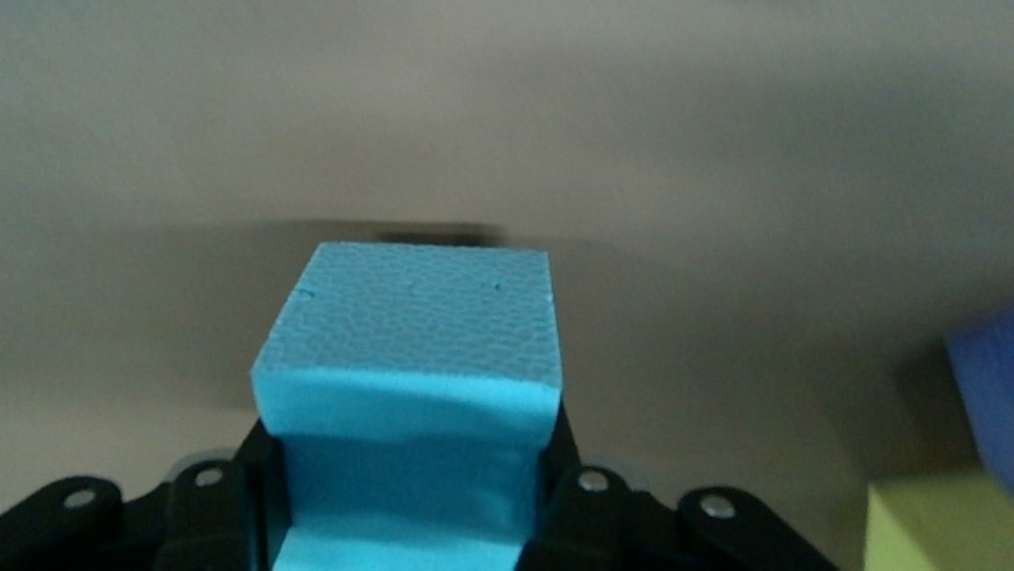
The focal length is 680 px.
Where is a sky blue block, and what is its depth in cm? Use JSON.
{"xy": [407, 369], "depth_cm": 12.6}
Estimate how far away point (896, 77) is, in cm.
18.2
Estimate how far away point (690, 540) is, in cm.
10.3
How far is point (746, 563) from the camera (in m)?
0.094
